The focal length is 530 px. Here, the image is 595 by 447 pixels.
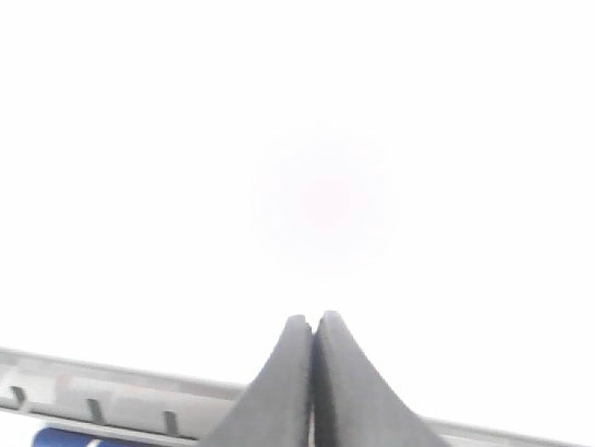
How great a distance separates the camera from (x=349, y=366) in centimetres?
9.0

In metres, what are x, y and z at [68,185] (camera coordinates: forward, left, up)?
(0.248, 0.104, 0.017)

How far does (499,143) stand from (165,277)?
0.163m

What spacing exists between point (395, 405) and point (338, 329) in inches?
1.08

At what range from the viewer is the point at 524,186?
0.229 m

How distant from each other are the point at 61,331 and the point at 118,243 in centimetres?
5.7

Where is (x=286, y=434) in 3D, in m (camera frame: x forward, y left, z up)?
(0.072, 0.001, -0.028)

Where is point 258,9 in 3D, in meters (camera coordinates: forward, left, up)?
(0.218, 0.016, 0.088)

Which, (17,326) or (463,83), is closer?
(463,83)

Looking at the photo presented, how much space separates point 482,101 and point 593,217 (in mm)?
70

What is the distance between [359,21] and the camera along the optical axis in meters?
0.215

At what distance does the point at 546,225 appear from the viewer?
9.10 inches

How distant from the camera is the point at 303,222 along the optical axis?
24.0cm

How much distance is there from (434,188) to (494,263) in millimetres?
44

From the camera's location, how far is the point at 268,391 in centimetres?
8.3

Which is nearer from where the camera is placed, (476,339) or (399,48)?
(399,48)

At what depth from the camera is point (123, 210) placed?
24.8 cm

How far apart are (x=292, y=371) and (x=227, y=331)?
0.178 meters

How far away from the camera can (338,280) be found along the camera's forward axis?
9.68 inches

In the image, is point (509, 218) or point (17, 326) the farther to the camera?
point (17, 326)

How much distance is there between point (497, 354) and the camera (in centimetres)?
24.7
